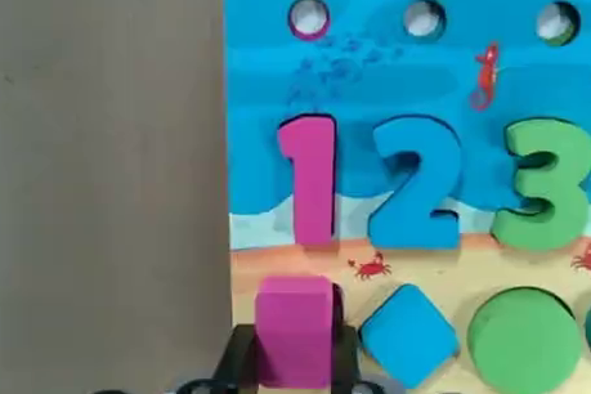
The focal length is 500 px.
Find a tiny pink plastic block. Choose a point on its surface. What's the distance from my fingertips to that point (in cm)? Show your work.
Where the fingertips would meet: at (296, 352), depth ≈ 15.6 cm
Tiny pink plastic block: at (292, 304), depth ≈ 14.6 cm
Ahead = object depth - fingertip depth = 14.6 - 15.6 = -1.0 cm
Right of the fingertips ≈ 0.0 cm
Down from the fingertips ≈ -1.7 cm
Total distance = √(ahead² + right² + down²) = √((-1.0)² + 0.0² + (-1.7)²) = 2.0 cm
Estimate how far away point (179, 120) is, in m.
0.15
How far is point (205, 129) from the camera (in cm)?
15.4
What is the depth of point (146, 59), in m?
0.15
